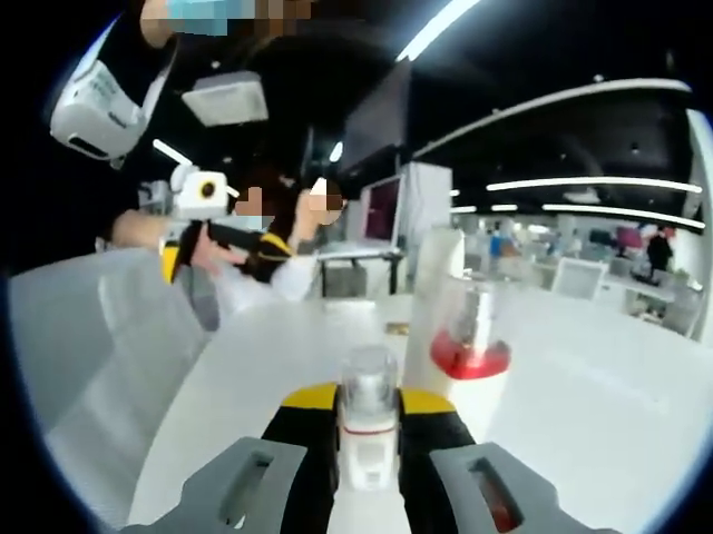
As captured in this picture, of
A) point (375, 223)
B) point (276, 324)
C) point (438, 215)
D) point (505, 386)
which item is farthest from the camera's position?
point (438, 215)

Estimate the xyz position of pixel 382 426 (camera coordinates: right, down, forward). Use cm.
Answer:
(0.5, 6.7, 9.2)

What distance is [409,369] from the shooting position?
16.9cm

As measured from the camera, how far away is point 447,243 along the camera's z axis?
0.452 ft

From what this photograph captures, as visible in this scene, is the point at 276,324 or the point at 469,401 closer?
the point at 469,401

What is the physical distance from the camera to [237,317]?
462 mm

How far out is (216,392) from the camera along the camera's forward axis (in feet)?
0.71

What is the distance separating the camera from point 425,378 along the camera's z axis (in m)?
0.12

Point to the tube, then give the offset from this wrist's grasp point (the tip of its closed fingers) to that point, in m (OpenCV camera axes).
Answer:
(438, 295), offset (0.030, -0.045, 0.014)

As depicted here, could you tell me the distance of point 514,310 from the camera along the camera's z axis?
0.57m

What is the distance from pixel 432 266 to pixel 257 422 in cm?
22.0

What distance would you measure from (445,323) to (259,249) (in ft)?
0.84

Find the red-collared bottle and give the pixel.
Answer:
(471, 358)

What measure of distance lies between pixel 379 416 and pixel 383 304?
0.54 metres

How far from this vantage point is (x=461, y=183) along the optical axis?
499.9 cm

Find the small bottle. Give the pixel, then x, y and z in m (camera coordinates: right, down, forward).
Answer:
[368,429], at (-0.001, 0.069, 0.092)

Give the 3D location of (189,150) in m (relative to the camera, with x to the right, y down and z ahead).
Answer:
(-3.615, -2.556, 3.144)

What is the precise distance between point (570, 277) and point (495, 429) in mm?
1618

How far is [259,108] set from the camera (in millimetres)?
2071

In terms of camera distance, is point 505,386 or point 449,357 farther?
point 505,386
